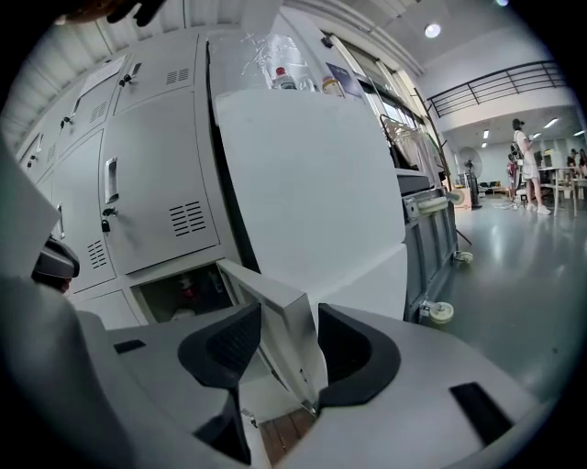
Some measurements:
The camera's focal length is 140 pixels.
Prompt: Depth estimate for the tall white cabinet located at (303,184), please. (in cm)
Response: 29.5 cm

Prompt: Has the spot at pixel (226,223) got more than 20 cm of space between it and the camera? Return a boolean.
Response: True

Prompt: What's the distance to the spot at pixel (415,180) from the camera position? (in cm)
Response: 59.5 cm

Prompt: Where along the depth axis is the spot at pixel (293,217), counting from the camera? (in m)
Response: 0.293 m

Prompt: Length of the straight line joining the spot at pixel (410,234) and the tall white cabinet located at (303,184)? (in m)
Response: 0.538 m

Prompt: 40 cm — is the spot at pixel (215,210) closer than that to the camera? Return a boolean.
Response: True

